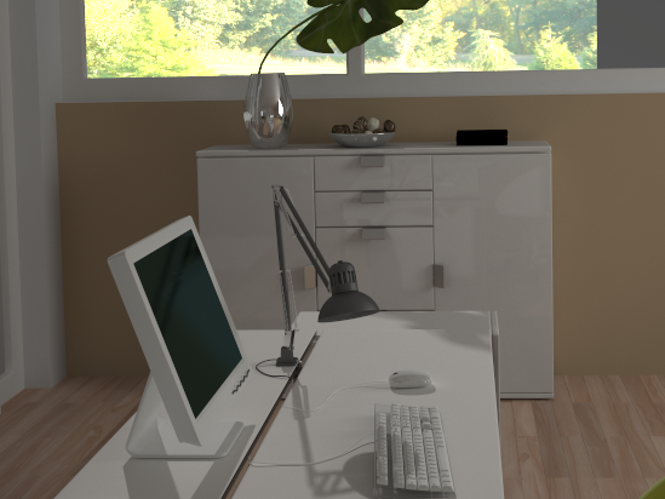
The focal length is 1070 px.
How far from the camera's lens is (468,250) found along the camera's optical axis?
4553 millimetres

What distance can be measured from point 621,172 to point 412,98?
102 centimetres

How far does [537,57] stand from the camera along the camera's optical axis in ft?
15.9

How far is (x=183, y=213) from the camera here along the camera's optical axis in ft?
16.6

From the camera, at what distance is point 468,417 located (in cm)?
233

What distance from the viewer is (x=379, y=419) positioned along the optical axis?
7.33 ft

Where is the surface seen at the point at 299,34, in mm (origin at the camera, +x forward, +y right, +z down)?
(4687, -147, -954)

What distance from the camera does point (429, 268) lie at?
4585 mm

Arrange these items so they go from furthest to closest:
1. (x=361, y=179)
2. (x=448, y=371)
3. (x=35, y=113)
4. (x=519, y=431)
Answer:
1. (x=35, y=113)
2. (x=361, y=179)
3. (x=519, y=431)
4. (x=448, y=371)

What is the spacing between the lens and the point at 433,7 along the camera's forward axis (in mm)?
4866

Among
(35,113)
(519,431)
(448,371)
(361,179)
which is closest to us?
(448,371)

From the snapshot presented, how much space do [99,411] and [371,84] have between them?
1875 millimetres

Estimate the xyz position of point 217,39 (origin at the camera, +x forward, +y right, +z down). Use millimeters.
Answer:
(5018, -545, -994)

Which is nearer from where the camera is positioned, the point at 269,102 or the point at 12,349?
the point at 269,102

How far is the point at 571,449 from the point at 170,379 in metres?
2.43

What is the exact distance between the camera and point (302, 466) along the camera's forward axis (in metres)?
2.09

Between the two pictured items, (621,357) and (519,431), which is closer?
(519,431)

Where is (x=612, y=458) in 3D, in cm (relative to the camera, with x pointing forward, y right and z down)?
(395, 103, 76)

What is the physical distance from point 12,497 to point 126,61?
2.14m

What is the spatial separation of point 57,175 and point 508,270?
216 cm

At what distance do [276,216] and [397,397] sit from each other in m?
0.59

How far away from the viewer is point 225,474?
2073mm
